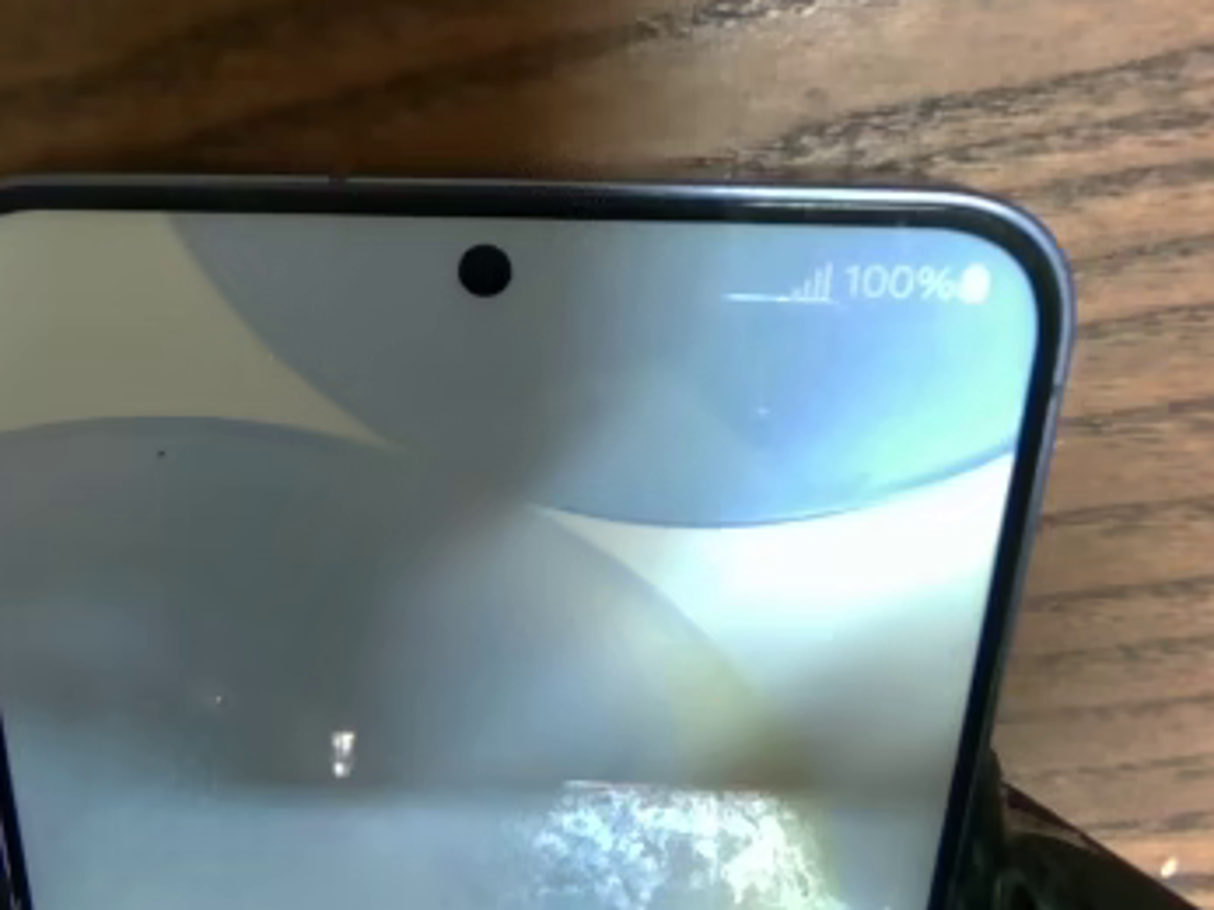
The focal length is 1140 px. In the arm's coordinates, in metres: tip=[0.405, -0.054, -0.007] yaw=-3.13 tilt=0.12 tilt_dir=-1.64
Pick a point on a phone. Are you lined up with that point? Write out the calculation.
Phone: pixel (491, 488)
Where the gripper would land: (489, 834)
Error right in the image ≈ -0.001 m
Error up in the image ≈ 0.034 m
Image right, in the arm's axes = (cos(yaw), sin(yaw)) = (cos(-3.13), sin(-3.13)) = (-1.000, -0.012)
Image up, in the arm's axes = (-sin(yaw), cos(yaw)) = (0.012, -1.000)
Move = error right · image right + error up · image up = -0.001 · (-1.000, -0.012) + 0.034 · (0.012, -1.000) = (0.001, -0.034) m
Target = tip + move = (0.405, -0.054) + (0.001, -0.034) = (0.406, -0.088) m
Distance to move = √(0.001² + (-0.034)²) = 0.034 m
Lined up (within 0.02 m)? 0.034 ≥ 0.02, so no
